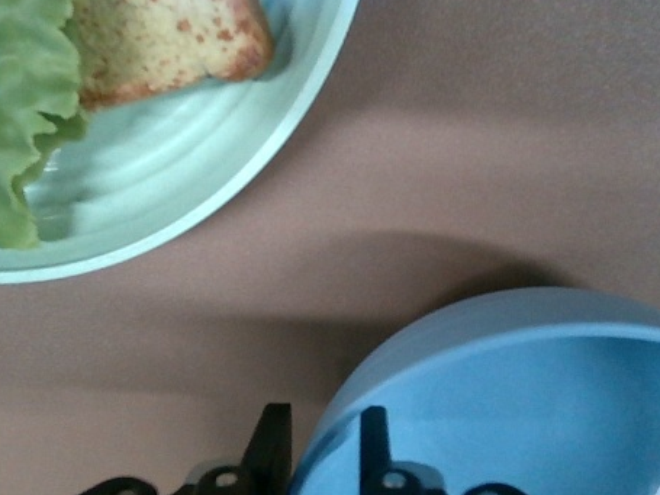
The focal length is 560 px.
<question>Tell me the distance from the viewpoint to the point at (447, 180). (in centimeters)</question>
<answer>15.7</answer>
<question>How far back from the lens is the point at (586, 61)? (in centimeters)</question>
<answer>14.2</answer>
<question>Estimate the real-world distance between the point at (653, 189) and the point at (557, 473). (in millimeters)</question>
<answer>92</answer>
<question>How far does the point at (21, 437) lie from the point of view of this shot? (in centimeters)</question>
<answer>20.5</answer>
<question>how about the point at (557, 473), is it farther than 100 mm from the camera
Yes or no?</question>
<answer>yes</answer>
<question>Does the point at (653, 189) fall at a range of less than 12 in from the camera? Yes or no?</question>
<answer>yes</answer>
